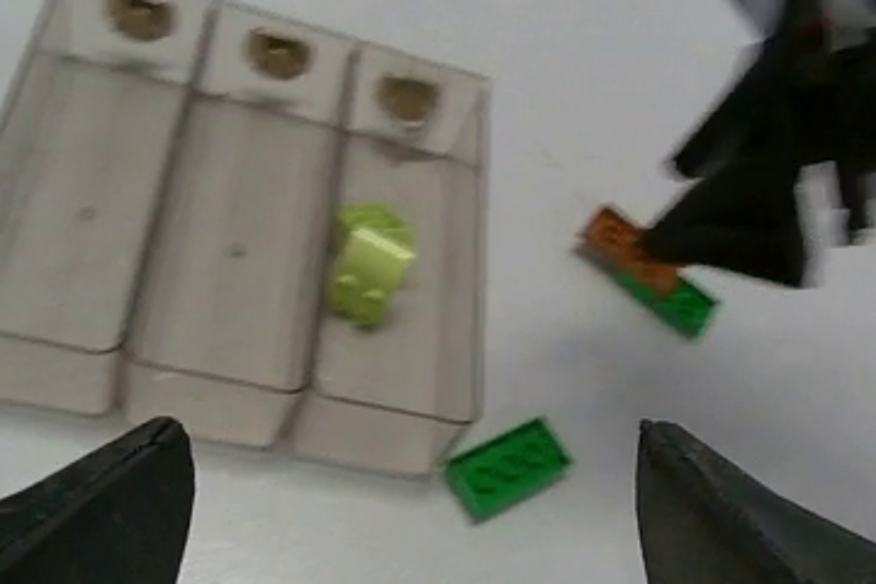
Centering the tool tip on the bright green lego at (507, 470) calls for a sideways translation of 3.6 cm to the right.
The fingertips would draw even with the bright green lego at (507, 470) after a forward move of 17.1 cm.
